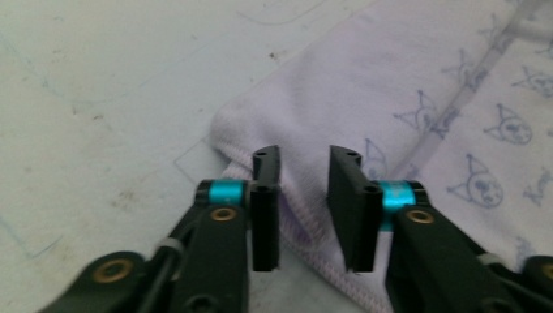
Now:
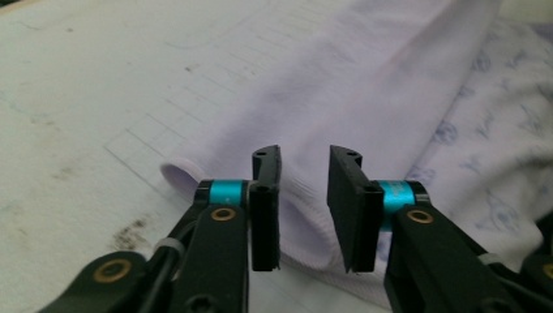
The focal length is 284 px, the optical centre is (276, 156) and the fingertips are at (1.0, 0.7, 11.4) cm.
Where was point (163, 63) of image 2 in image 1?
[239, 42]
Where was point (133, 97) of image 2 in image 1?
[205, 89]
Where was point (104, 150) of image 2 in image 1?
[175, 168]
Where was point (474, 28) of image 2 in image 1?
out of view
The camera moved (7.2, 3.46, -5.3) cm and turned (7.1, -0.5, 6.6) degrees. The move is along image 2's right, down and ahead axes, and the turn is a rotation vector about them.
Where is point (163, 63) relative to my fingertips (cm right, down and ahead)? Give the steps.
Match in image 1: (239, 42)
Lens distortion: small
With the camera's turn undone = (239, 42) rotated by (-7.1, 0.5, -6.6) degrees = (233, 86)
Disparity in x = 233 - 163 = 70 px
Pixels from centre = 233 - 276 = -43 px
Depth = (focal length * move right - pixels from centre * move ahead) / disparity = (284 * 7.2 - (-43) * (-5.3)) / 70 = (2044.8 - 227.9) / 70 = 1816.9 / 70 = 26.0 cm
Right of the camera ~ -10.4 cm
Down from the camera ~ -8.6 cm
Offset = (right, down, depth) - fingertips = (-10.4, -8.6, 26.0) - (1.0, 0.7, 11.4) = (-11.4, -9.3, 14.6) cm
Between the fingers? no
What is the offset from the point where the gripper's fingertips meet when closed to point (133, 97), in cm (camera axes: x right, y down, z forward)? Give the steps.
Match in image 1: (205, 89)
Lens distortion: small
With the camera's turn undone = (205, 89) rotated by (-7.1, 0.5, -6.6) degrees = (204, 134)
Disparity in x = 204 - 133 = 71 px
Pixels from centre = 204 - 276 = -72 px
Depth = (focal length * move right - pixels from centre * move ahead) / disparity = (284 * 7.2 - (-72) * (-5.3)) / 71 = (2044.8 - 381.6) / 71 = 1663.2 / 71 = 23.4 cm
Right of the camera = (x - centre x) * depth / focal length = (133 - 276) * 23.4 / 284 = -11.8 cm
Down from the camera = (y - centre y) * depth / focal length = (97 - 156) * 23.4 / 284 = -4.9 cm
Offset = (right, down, depth) - fingertips = (-11.8, -4.9, 23.4) - (1.0, 0.7, 11.4) = (-12.8, -5.6, 12.0) cm
Between the fingers? no
